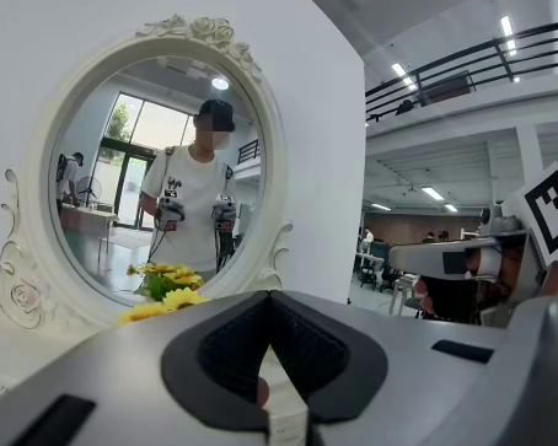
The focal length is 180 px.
The distance between the lens and the surface at (268,359) is 0.39 m.
The distance separating the surface at (236,103) and the surface at (114,266) is roughly 0.44 m.
The camera sees the surface at (382,256) at a depth of 4.76 m.
Comparing the surface at (221,159) and the surface at (321,64), the more distant object is the surface at (321,64).
The additional distance from the camera to the surface at (236,103), beyond the surface at (114,266), is 0.09 m.
The image puts the surface at (235,30) at a depth of 0.33 m.
